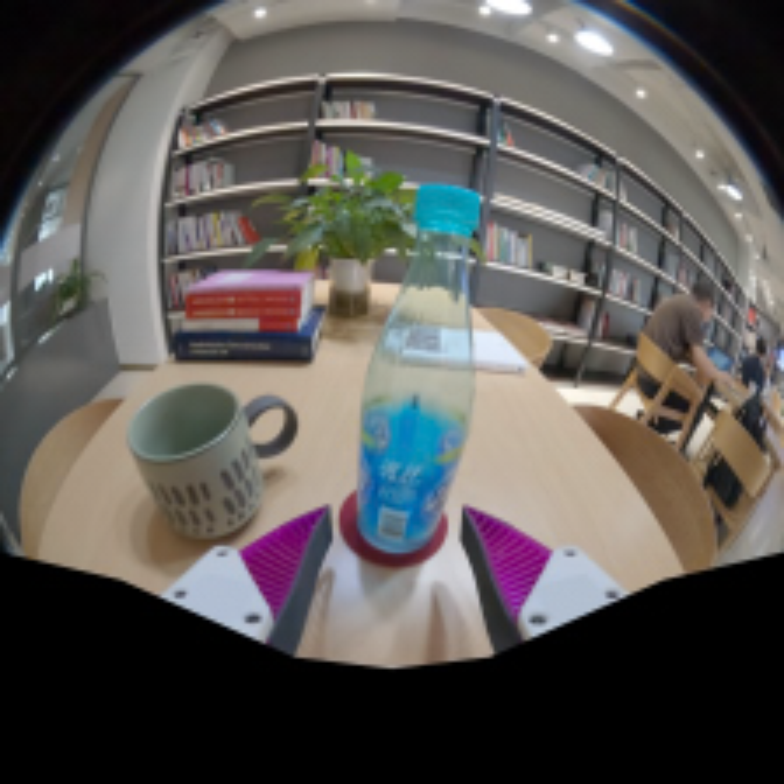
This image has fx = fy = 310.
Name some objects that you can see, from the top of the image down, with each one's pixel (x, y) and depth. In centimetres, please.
green potted plant: [351, 222], 47.7 cm
book: [246, 229], 161.9 cm
book: [229, 281], 42.4 cm
book: [586, 313], 202.5 cm
wooden chair: [519, 330], 92.4 cm
book: [302, 344], 44.0 cm
white paper: [425, 344], 13.5 cm
blue plastic bottle: [418, 383], 13.9 cm
green ceramic mug: [190, 446], 22.8 cm
red round coaster: [348, 516], 23.3 cm

